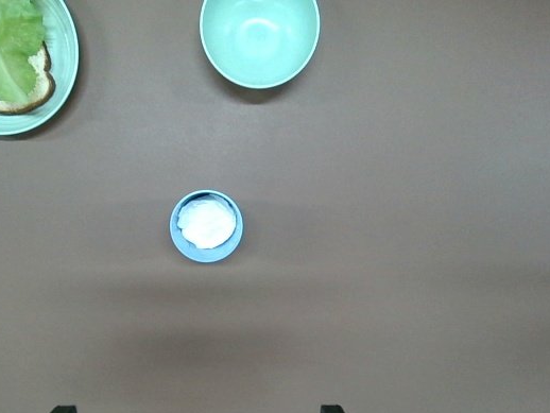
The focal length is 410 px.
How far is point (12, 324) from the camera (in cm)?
56.5
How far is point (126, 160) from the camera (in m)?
0.532
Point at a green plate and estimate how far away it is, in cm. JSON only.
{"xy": [65, 48], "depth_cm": 49.7}
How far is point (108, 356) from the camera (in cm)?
57.8
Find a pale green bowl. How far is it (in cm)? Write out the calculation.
Position in the image: (259, 40)
Endpoints: (203, 44), (316, 44)
Apparent span = 316 - 203 = 113 px
Physical span ≈ 12.9 cm
Distance = focal length · physical span / apparent span = 410 · 12.9 / 113 = 46.8 cm
